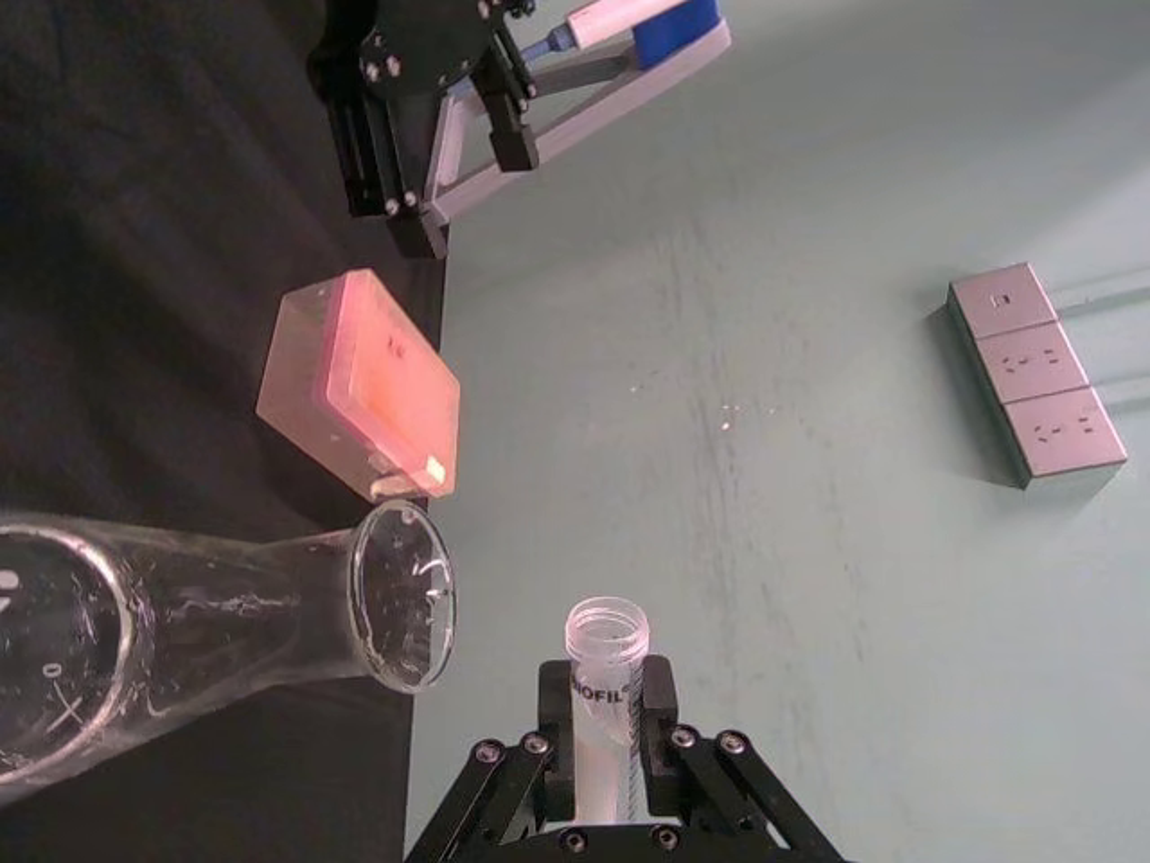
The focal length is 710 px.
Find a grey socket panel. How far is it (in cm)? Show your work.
Position in the image: (1023, 373)
Opposite edges: (986, 397), (1076, 361)
Size in the image = sqrt((1076 - 986)**2 + (397 - 361)**2) = 97 px
Actual size ~ 9.5 cm
Distance = focal length * actual size / size in the image = 710 * 9.5 / 97 = 69.5 cm
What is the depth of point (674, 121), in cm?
112.4
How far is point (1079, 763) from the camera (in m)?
0.60
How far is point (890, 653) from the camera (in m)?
0.68
